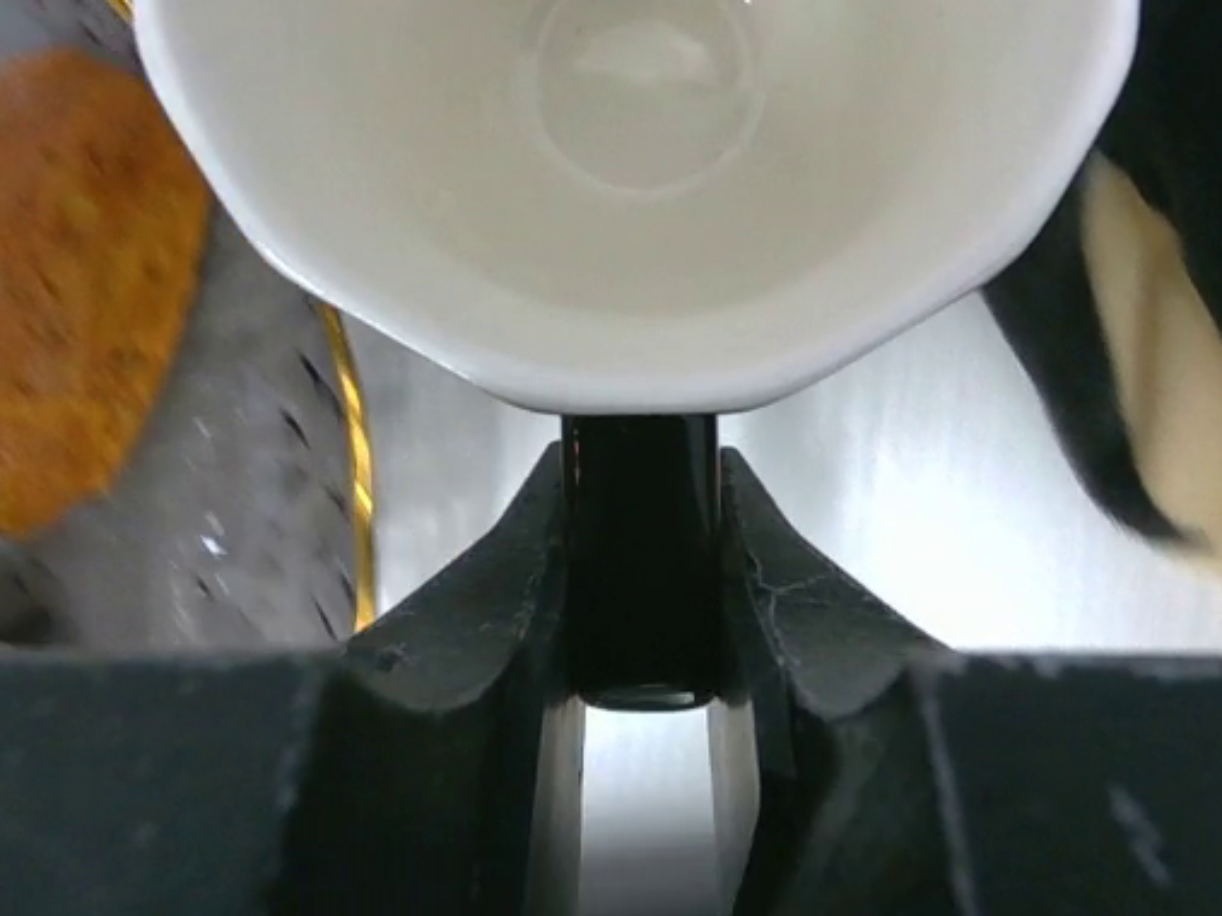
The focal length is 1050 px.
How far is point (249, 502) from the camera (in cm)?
21.4
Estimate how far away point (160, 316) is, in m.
0.193
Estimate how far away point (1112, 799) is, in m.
0.032
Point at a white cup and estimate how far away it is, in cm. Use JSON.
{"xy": [639, 42], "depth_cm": 13.6}
